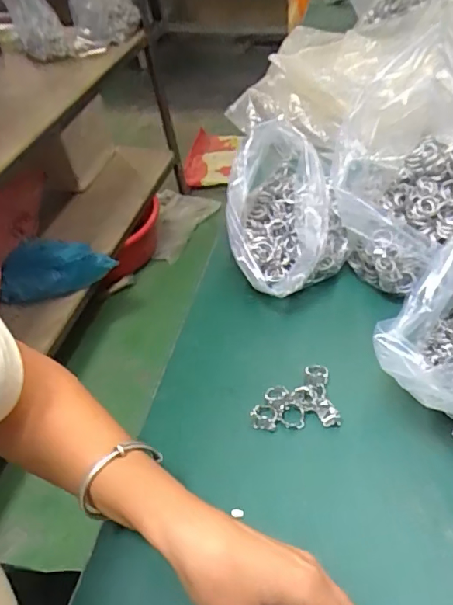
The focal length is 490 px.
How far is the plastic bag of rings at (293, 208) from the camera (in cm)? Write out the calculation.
Edge pixels: (255, 126), (301, 289)
Actual span ~ 17.0 cm
Apparent span = sqrt((301 - 255)**2 + (289 - 126)**2) = 169 px
Distance from the camera = focal length * actual span / apparent span = 490 * 17.0 / 169 = 49.3 cm
